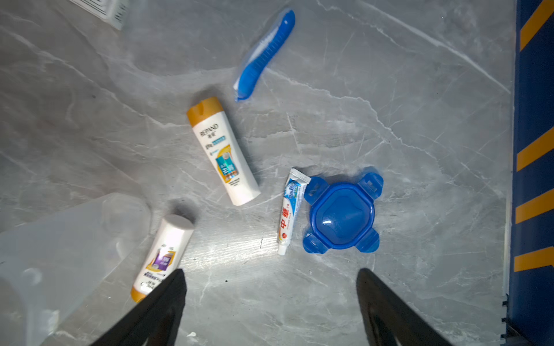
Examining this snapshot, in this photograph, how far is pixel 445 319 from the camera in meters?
0.298

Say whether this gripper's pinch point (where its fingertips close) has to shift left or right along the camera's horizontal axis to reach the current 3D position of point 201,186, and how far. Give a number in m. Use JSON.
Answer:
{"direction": "left", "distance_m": 0.092}

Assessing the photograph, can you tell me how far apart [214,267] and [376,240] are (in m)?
0.228

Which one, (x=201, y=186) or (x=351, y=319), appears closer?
(x=201, y=186)

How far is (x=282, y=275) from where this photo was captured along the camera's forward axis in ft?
0.919

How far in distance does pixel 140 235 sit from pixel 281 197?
198mm

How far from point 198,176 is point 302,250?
172 millimetres

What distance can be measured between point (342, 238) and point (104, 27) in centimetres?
37.8

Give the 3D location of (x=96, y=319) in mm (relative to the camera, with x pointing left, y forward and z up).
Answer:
(255, 284, -206)

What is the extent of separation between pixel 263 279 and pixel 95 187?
253 mm

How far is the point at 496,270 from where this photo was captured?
28.6cm

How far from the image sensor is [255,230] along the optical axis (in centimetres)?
26.8

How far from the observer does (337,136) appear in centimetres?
25.0

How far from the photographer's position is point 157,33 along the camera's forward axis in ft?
0.744

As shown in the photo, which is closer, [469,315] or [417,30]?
[417,30]

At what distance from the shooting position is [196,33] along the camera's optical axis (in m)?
0.228

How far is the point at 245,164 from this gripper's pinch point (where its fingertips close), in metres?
0.154

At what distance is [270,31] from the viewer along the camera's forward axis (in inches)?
8.86

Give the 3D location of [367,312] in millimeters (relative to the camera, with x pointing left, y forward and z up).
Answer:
(-43, 86, -60)

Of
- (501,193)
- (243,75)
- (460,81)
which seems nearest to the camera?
(243,75)

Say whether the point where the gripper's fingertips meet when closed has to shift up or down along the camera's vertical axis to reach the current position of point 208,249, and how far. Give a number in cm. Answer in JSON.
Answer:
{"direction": "down", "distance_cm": 5.4}

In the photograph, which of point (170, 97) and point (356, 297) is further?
point (356, 297)

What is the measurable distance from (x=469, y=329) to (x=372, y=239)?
224 millimetres

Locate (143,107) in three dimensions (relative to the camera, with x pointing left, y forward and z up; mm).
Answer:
(157, 240, 70)

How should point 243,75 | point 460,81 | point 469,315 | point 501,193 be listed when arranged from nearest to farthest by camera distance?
point 243,75 → point 460,81 → point 501,193 → point 469,315

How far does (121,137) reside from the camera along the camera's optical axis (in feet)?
0.802

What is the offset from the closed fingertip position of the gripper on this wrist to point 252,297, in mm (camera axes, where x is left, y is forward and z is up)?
(28, 189, -126)
